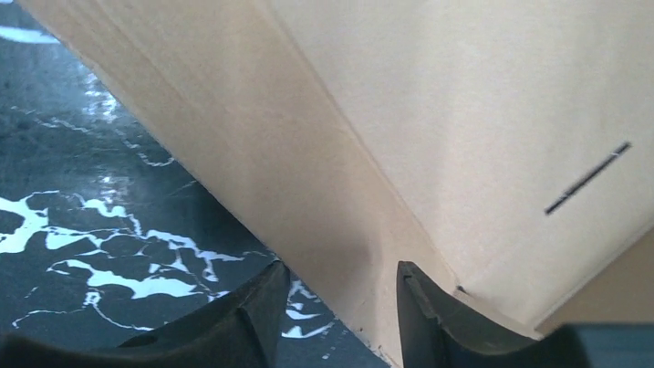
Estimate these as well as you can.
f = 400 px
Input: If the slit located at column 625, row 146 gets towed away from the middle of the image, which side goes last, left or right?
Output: Left.
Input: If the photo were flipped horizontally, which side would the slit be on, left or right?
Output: Left.
